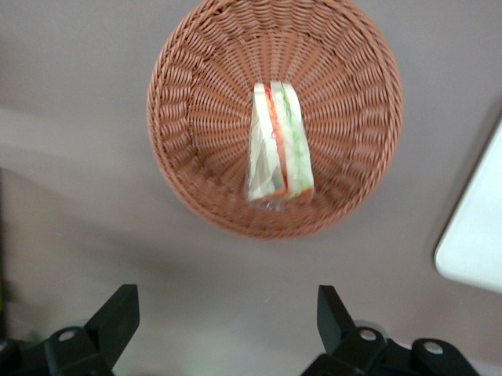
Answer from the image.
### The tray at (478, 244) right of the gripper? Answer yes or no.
Yes

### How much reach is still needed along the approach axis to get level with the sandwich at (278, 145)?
Something like 16.3 cm.

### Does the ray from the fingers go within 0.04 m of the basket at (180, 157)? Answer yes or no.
No

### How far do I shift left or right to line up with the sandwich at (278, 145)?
Looks like 3.9 cm right.

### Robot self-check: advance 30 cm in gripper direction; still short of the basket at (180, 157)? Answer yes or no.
No

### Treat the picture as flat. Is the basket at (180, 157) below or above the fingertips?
In the picture, the basket at (180, 157) is above the fingertips.

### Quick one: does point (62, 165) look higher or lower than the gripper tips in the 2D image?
In the 2D image, point (62, 165) appears higher than the gripper tips.

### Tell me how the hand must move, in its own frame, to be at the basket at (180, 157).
Move the gripper 8.0 cm left, 5.9 cm up and 24.1 cm forward.

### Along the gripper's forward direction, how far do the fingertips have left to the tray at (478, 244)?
Approx. 25.2 cm.

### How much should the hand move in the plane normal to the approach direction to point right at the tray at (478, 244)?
In the gripper frame, pointing the fingers straight at the tray at (478, 244) calls for a shift of 33.0 cm right and 6.4 cm down.

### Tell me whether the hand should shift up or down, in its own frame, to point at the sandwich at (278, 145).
The gripper should go up.

